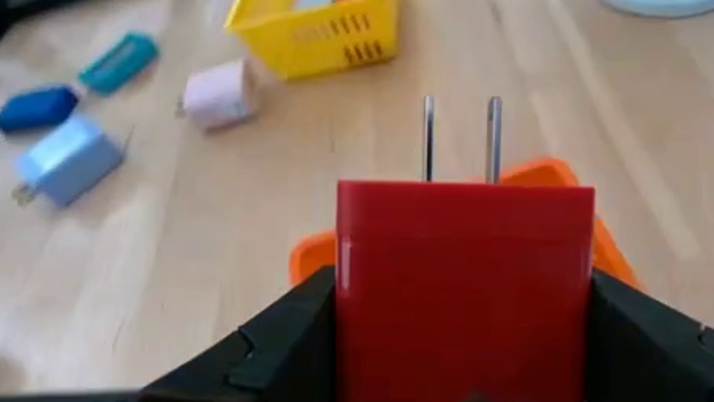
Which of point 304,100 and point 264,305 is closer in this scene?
point 264,305

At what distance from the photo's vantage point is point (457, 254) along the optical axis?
82 millimetres

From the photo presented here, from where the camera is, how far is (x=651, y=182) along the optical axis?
0.756 feet

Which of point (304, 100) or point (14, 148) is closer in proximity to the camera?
point (304, 100)

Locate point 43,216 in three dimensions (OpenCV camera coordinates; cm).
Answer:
(-21.5, 1.1, 37.7)

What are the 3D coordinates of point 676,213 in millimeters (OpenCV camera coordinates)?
(145, 6, 216)

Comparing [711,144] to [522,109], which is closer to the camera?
[711,144]

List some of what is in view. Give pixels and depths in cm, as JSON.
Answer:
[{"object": "red plug block", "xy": [462, 320], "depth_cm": 8.2}]

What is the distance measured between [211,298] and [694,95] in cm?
27.7

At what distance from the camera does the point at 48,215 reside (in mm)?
376

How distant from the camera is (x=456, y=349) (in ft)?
0.271

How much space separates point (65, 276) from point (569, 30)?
34.9 cm

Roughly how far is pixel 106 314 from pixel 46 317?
0.138 ft

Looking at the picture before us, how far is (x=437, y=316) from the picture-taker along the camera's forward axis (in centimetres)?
8.3

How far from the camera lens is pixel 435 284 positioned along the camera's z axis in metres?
0.082

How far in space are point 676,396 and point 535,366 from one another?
23mm

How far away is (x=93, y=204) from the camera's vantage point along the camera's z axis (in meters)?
0.366

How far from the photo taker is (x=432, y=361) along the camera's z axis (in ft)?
0.272
